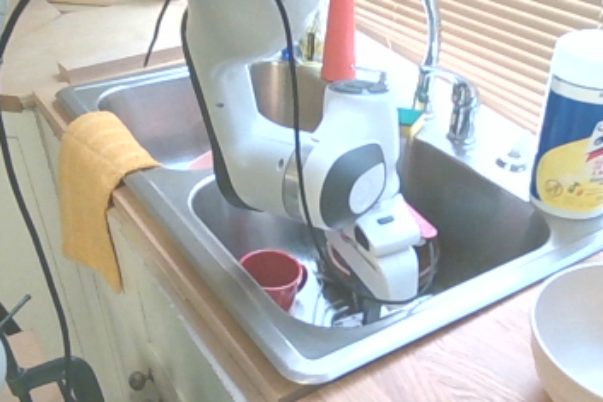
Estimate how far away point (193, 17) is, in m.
0.554
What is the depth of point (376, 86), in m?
0.724
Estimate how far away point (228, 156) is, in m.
0.706
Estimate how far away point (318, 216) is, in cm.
68.4
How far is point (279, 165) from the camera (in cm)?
69.0
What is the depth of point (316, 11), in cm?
53.7
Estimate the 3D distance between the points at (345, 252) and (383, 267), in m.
0.127
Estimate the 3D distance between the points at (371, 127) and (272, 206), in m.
0.134
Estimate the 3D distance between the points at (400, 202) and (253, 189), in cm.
18.7
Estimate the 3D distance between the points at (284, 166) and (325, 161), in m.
0.046
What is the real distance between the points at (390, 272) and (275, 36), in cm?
32.9
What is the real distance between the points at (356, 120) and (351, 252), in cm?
21.6
